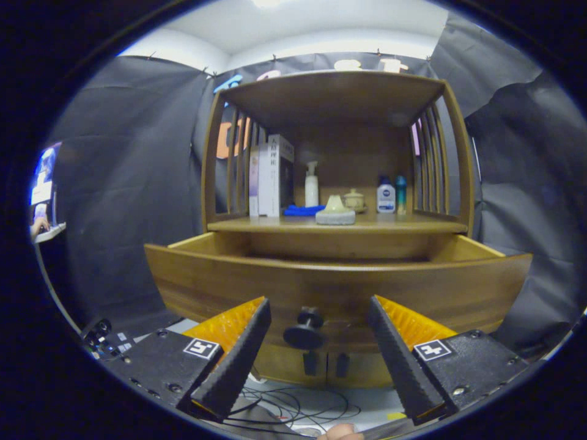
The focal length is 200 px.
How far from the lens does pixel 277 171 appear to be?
1.791ft

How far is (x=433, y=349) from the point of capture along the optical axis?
5.0 cm

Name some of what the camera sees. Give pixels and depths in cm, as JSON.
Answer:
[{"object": "blue cloth", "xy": [302, 210], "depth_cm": 55.4}, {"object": "teal bottle", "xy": [401, 194], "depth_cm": 58.4}, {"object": "white pump bottle", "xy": [311, 185], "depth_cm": 63.8}, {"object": "small lidded jar", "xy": [354, 200], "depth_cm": 57.4}, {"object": "countertop stand books", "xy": [271, 177], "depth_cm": 55.4}]

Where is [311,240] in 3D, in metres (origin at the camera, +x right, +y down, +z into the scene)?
(0.042, 0.056, 0.463)

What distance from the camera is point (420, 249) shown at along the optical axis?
0.391 metres

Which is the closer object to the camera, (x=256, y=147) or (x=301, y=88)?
(x=301, y=88)

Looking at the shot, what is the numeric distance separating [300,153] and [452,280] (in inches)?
26.46

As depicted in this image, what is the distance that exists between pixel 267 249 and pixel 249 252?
54 millimetres

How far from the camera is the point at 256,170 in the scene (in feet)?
1.864

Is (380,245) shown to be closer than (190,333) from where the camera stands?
No

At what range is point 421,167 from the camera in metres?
0.483

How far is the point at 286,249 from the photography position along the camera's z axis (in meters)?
0.487

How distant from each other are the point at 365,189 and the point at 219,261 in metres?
0.579

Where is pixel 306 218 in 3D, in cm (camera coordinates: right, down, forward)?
(3.2, -0.4, 47.8)

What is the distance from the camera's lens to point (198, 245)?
0.343 meters

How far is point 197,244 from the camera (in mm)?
342

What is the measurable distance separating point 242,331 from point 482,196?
1112 mm

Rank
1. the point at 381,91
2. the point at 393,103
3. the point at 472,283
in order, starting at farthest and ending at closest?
the point at 393,103, the point at 381,91, the point at 472,283
